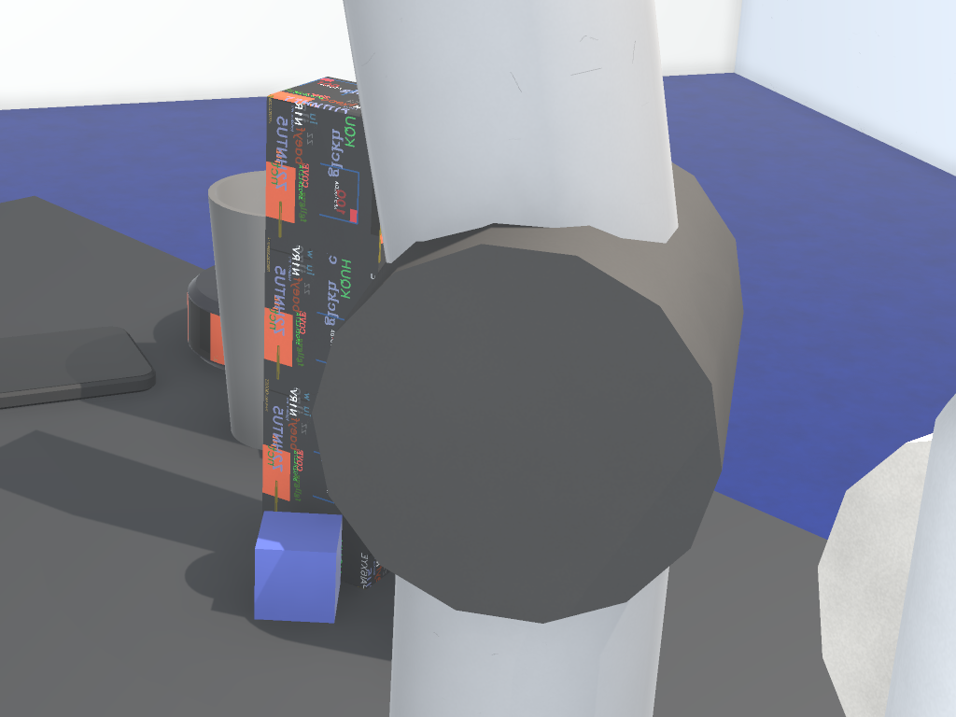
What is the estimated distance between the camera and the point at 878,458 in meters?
2.50

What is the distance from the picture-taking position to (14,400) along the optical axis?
825 mm

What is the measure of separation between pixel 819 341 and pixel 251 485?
2225 mm

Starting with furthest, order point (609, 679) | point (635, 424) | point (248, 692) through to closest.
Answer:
point (248, 692) → point (609, 679) → point (635, 424)

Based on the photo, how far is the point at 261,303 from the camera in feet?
2.52

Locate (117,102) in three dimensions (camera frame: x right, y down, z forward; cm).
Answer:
(-80.2, -57.0, 398.3)

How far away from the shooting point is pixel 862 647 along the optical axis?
450 mm

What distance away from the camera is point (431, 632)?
44.1 centimetres

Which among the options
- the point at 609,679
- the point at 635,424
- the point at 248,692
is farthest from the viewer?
the point at 248,692

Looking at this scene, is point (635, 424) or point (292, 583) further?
point (292, 583)

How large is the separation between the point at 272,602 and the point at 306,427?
0.07m

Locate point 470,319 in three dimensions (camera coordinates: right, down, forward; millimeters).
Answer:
(-2, -8, 385)

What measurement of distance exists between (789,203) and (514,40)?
128.60 inches

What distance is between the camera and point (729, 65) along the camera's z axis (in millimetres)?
4585

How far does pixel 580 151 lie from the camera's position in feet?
1.27

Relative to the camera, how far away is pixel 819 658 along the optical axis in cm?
66.6

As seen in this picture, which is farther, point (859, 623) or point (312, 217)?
point (312, 217)

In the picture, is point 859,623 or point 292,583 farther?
point 292,583

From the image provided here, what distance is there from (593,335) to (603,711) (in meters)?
0.11

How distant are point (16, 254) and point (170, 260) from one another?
8.7cm

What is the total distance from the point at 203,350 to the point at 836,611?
48.9 cm

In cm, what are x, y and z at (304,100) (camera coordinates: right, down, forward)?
(-6.2, -9.2, 63.8)

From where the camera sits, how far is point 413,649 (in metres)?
0.45
